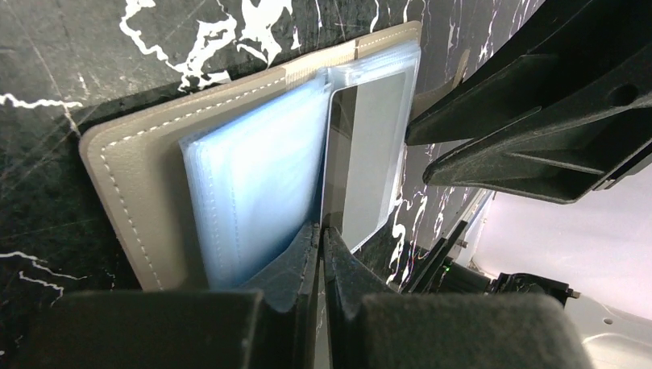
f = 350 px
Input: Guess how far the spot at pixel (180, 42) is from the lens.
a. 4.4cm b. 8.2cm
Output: b.
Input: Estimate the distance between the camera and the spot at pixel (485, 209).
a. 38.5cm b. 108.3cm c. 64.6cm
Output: c.
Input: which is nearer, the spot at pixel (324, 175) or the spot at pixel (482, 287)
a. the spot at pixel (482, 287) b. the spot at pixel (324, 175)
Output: b.
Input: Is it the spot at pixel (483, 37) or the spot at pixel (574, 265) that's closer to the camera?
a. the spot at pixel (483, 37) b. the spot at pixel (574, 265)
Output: a.
